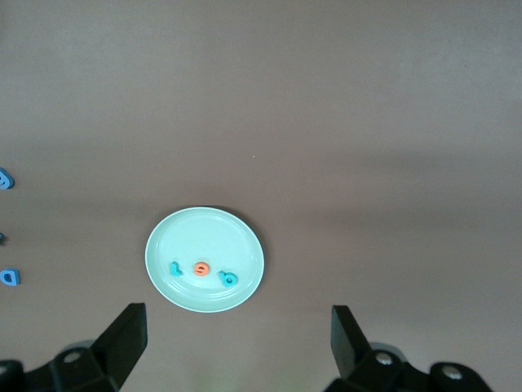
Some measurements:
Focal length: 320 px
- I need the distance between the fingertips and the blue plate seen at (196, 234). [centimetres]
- 38.2 centimetres
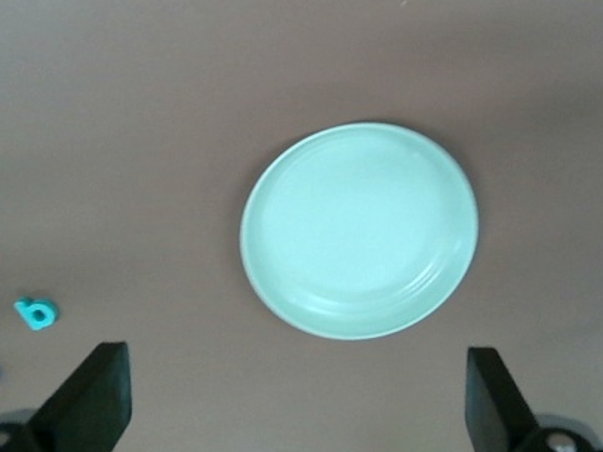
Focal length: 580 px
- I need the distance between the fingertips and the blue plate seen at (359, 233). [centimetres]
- 33.9 centimetres
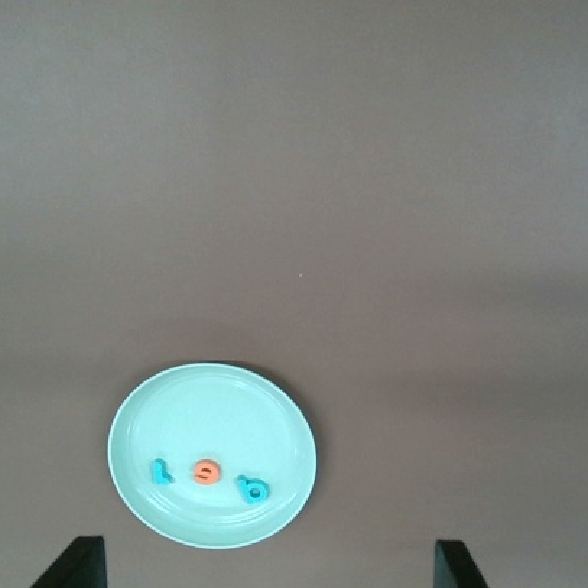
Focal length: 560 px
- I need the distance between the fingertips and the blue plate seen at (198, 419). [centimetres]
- 39.0 centimetres
